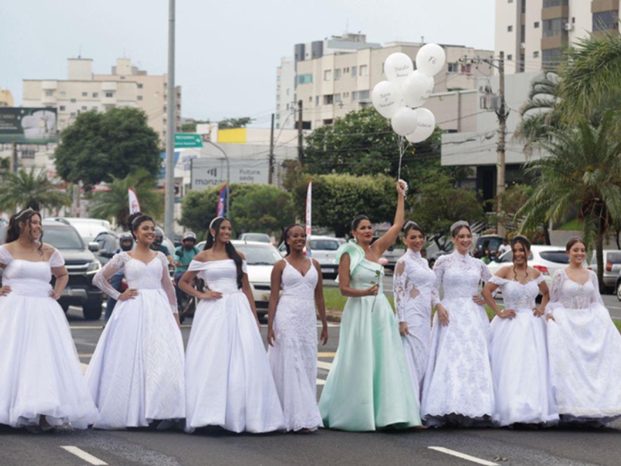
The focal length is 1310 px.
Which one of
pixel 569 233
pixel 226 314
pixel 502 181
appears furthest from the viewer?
pixel 569 233

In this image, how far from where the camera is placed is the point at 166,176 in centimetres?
3557

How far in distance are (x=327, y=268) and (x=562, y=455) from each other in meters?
35.4

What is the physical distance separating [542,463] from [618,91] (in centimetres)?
1264

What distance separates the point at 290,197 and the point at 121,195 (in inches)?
416

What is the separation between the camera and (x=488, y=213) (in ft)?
196

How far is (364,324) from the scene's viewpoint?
11878mm

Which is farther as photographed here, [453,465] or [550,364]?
[550,364]

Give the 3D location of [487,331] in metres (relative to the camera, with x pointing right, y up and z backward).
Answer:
(1.69, -0.94, -12.51)

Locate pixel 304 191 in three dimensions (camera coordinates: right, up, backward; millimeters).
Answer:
(-303, 2253, -71124)

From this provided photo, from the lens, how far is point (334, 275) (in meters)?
46.9

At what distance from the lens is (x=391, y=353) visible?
11762 millimetres

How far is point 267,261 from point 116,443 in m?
16.4

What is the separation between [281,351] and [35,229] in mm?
2449

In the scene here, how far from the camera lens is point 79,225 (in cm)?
3556

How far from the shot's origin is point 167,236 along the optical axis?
34321 mm

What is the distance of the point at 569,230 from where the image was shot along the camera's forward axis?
58.6 meters

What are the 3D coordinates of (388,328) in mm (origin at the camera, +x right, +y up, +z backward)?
(707, -862, -11864)

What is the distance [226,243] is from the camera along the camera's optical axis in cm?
1193

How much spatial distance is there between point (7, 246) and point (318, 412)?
3.14 metres

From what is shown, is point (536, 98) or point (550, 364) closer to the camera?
point (550, 364)

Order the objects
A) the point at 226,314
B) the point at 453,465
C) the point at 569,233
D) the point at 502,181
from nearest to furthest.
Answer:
the point at 453,465, the point at 226,314, the point at 502,181, the point at 569,233

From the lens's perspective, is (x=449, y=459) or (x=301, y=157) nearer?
(x=449, y=459)
